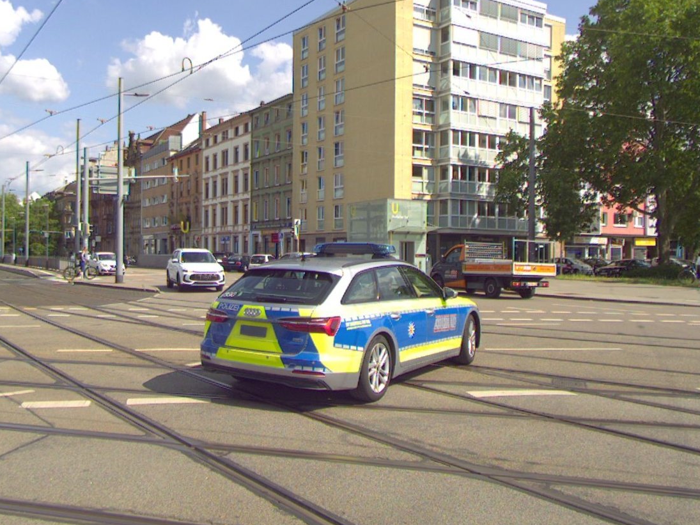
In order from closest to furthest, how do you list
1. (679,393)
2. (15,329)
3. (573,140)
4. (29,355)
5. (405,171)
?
(679,393), (29,355), (15,329), (573,140), (405,171)

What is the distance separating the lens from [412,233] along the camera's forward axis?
3472 centimetres

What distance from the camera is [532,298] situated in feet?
67.8

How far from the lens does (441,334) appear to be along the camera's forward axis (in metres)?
8.34

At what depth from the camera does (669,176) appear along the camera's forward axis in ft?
141

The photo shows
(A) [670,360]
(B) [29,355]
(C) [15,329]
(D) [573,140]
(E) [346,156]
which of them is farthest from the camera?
(E) [346,156]

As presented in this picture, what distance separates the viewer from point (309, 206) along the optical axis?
6004 cm

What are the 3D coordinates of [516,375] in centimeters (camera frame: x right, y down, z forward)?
(199, 132, 808)

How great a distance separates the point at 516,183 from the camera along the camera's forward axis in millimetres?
45993

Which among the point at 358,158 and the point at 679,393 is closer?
the point at 679,393

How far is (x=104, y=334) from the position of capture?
417 inches

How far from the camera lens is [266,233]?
2700 inches

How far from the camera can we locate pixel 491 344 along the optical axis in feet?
34.9

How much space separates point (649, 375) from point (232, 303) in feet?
17.9

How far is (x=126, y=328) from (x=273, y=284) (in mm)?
6413

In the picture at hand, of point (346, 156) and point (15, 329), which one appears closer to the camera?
point (15, 329)

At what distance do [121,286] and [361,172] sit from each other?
31.9 meters

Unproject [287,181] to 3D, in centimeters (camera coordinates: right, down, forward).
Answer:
(-646, -789, 6365)

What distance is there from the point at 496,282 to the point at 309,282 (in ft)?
59.9

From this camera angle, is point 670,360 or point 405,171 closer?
point 670,360

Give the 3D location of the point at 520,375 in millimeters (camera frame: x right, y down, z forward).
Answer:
(2056, 1331, 8133)

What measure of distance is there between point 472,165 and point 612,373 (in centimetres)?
4689

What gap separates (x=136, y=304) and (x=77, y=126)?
23.5 metres
